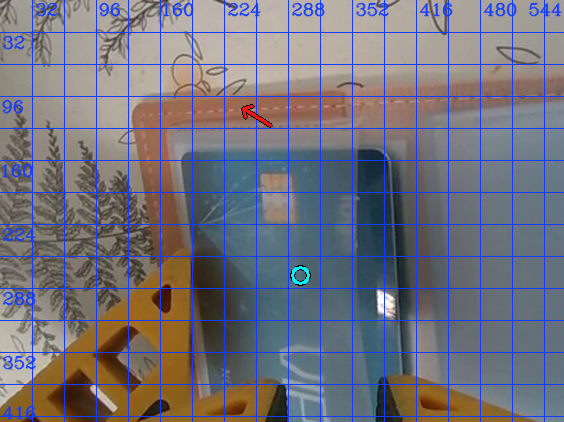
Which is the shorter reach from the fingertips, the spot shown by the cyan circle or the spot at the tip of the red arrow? the spot shown by the cyan circle
